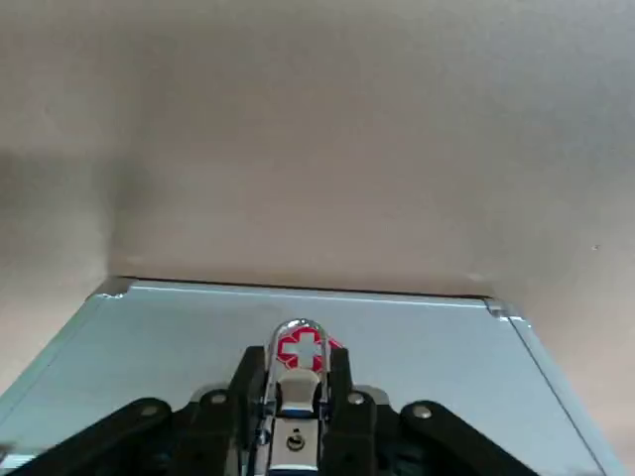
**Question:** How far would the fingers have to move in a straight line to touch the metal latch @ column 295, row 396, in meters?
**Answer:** 0.012 m from the fingertips.

